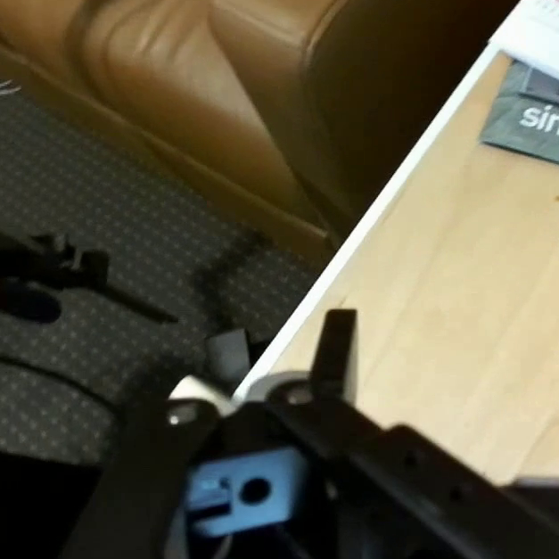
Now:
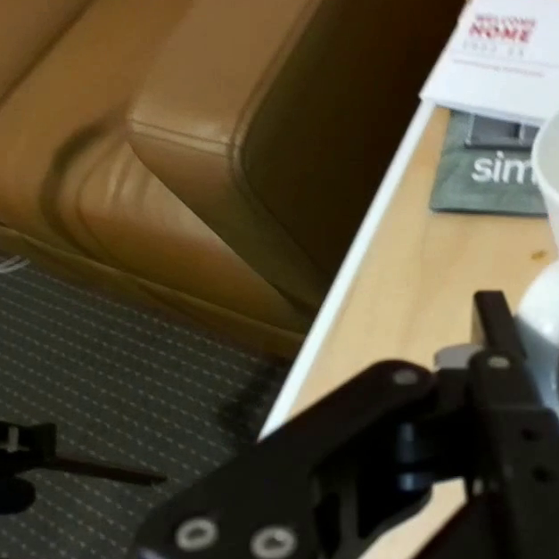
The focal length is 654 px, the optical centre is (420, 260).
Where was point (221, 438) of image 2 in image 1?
[191, 299]
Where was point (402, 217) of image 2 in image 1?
[453, 142]
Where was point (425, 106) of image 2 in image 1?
[491, 50]
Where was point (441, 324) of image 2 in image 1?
[470, 238]
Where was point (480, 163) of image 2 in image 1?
[529, 111]
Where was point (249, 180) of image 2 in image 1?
[313, 75]
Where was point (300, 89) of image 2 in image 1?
[374, 2]
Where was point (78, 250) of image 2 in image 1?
[90, 91]
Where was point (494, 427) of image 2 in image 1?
on the gripper
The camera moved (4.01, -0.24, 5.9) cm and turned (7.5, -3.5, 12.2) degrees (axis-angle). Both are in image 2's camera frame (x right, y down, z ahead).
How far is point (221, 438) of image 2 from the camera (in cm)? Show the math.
Match in image 1: (191, 299)
Lens distortion: small
With the camera's turn undone = (191, 299) rotated by (-7.5, 3.5, -12.2) degrees = (253, 428)
Parallax in x = 253 − 221 = 32 px
Pixels from centre = 253 − 420 = -167 px
Depth = (focal length × move right − pixels from centre × move ahead) ÷ parallax = (654 × 4.01 − (-167) × 5.9) ÷ 32 = (2622.54 − (-985.3)) ÷ 32 = 3607.84 ÷ 32 = 112.7 cm
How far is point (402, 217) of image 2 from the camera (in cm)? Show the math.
Match in image 1: (453, 142)
Lens distortion: small
With the camera's turn undone = (453, 142) rotated by (-7.5, 3.5, -12.2) degrees = (476, 219)
Parallax in x = 476 − 402 = 74 px
Pixels from centre = 476 − 420 = 56 px
Depth = (focal length × move right − pixels from centre × move ahead) ÷ parallax = (654 × 4.01 − 56 × 5.9) ÷ 74 = (2622.54 − 330.4) ÷ 74 = 2292.14 ÷ 74 = 31.0 cm
